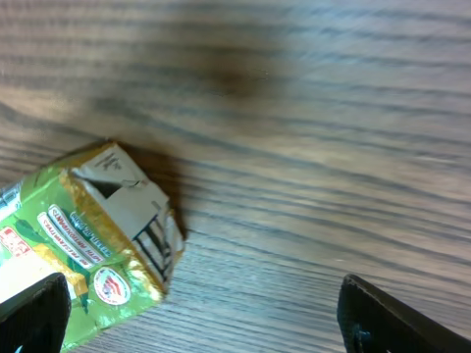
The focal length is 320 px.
Right now, the green packet is 0.044 metres from the gripper tips.
